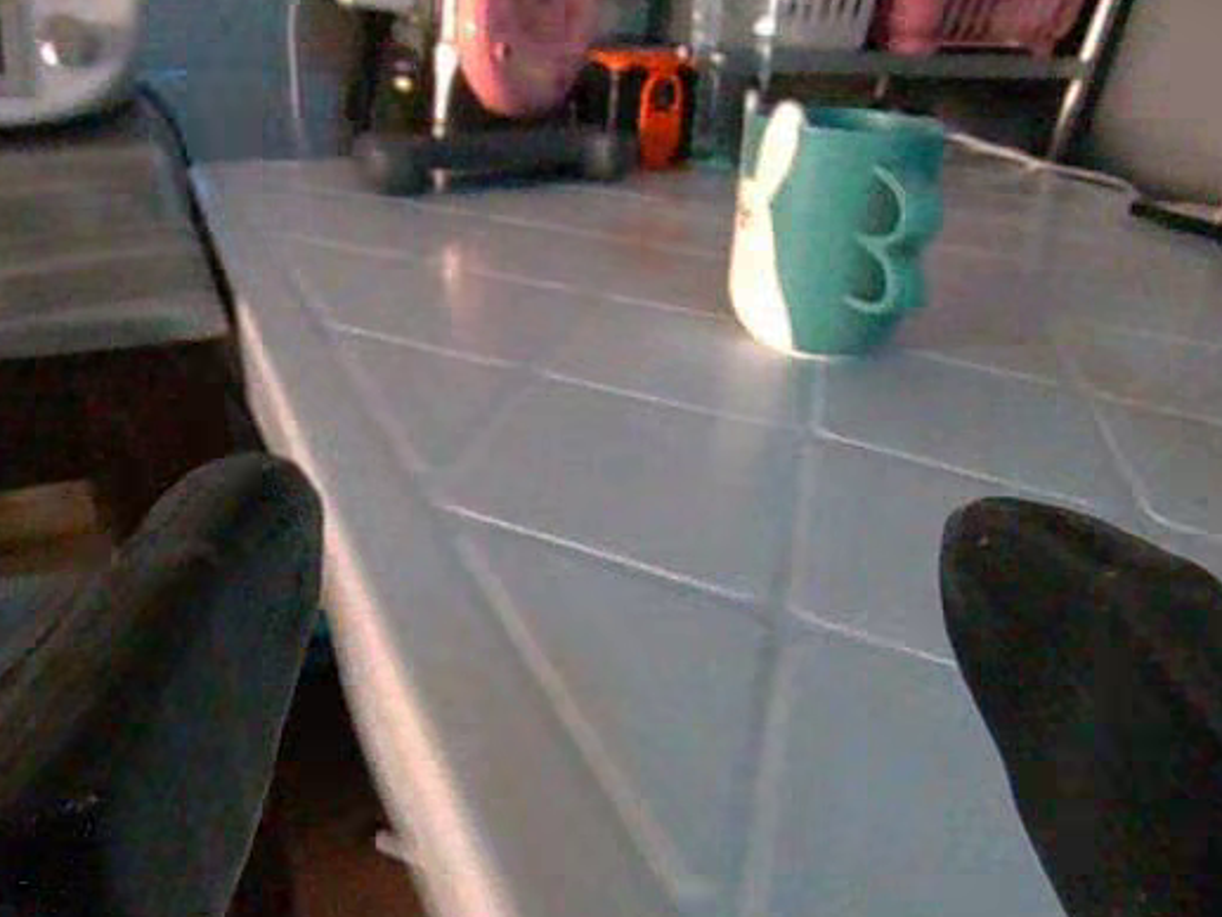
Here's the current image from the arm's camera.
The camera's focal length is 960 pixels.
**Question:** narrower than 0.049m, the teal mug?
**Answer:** no

